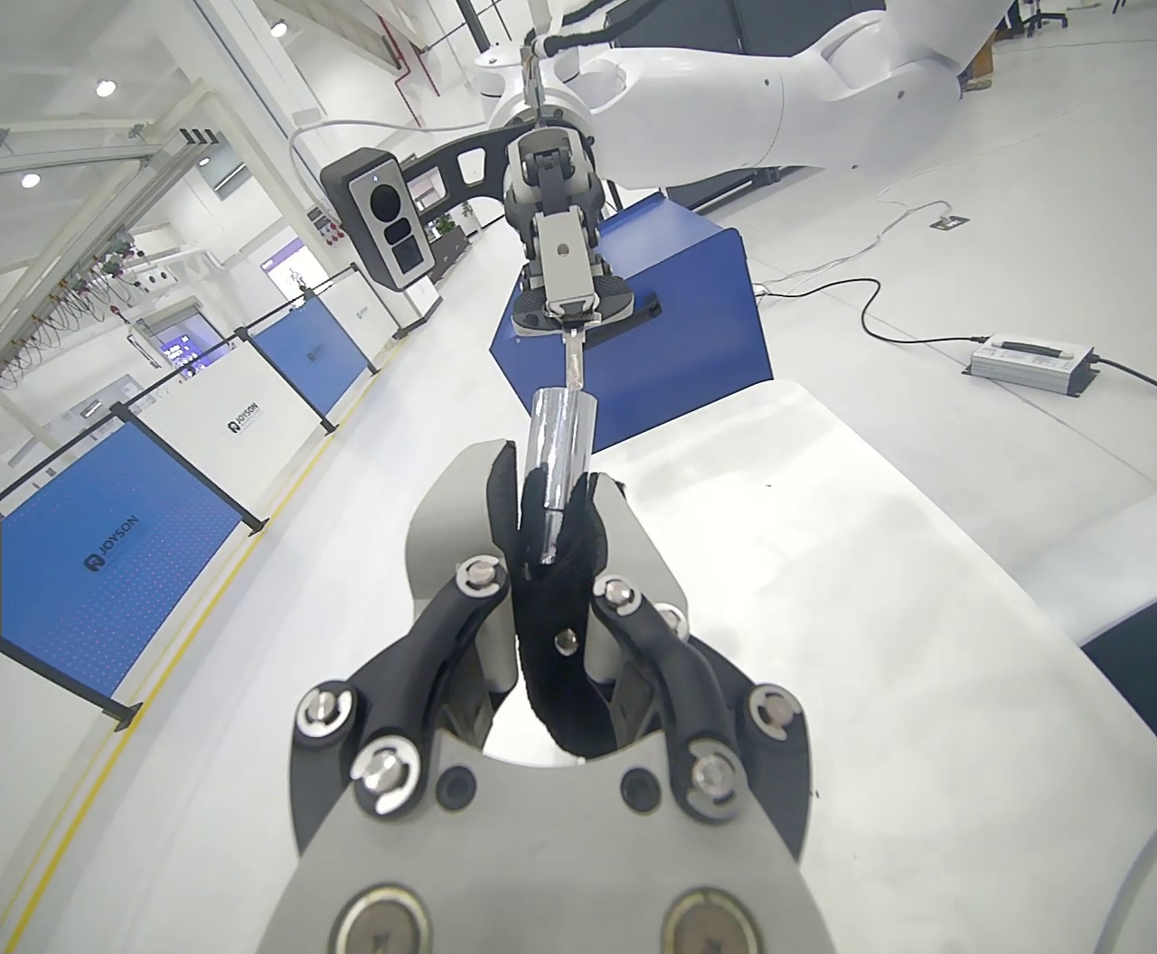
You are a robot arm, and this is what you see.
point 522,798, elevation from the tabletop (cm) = 32.8
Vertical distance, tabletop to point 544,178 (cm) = 38.6
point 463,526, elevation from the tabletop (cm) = 33.7
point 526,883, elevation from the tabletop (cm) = 32.8
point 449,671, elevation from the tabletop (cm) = 33.2
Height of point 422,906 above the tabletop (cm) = 33.3
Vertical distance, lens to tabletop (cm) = 38.6
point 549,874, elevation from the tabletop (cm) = 32.6
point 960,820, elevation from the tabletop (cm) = 0.0
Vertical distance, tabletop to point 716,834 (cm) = 31.6
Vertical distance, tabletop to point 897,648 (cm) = 0.0
